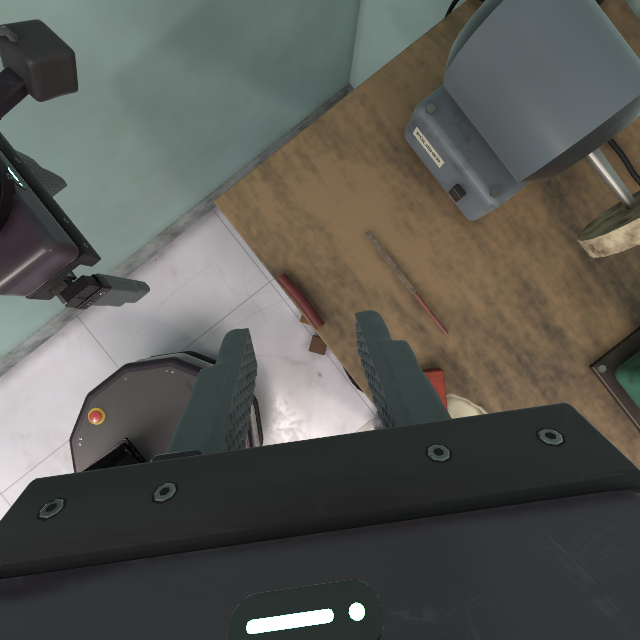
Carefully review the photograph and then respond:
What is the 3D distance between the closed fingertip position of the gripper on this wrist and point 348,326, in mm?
304

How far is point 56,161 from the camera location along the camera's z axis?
2.268 feet

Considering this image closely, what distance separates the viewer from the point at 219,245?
1297mm

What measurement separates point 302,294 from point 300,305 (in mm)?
14

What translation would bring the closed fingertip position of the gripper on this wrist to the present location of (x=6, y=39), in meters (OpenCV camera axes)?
(-0.136, -0.136, 0.006)

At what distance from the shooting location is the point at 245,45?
76.1 centimetres

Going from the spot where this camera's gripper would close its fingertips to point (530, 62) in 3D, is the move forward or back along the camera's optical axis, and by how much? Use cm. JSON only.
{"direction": "forward", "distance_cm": 12.6}

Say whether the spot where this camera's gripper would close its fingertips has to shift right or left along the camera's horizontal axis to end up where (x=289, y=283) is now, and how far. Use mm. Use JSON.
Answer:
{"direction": "left", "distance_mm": 30}

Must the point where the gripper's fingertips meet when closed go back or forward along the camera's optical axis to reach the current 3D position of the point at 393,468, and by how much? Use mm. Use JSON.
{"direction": "back", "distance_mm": 97}

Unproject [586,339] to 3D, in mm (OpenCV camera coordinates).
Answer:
(333, 24, 466)

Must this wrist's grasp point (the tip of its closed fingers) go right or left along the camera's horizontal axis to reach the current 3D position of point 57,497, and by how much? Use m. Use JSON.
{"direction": "left", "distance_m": 0.043}

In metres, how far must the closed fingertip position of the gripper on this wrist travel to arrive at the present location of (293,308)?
1.143

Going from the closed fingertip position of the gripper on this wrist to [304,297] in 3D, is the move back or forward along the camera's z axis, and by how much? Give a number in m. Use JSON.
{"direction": "forward", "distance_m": 0.288}

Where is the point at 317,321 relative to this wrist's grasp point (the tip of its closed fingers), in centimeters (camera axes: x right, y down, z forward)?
(0.3, -0.7, 28.6)

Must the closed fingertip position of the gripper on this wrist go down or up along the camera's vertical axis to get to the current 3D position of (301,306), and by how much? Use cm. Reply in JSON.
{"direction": "up", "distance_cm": 2.5}

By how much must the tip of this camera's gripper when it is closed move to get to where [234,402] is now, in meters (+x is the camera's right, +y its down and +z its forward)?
(-0.020, 0.017, -0.047)

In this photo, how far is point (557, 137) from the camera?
0.301m

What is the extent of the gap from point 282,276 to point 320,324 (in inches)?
2.90

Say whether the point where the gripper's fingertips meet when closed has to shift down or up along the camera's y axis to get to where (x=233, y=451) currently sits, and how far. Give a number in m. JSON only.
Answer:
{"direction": "down", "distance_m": 0.018}
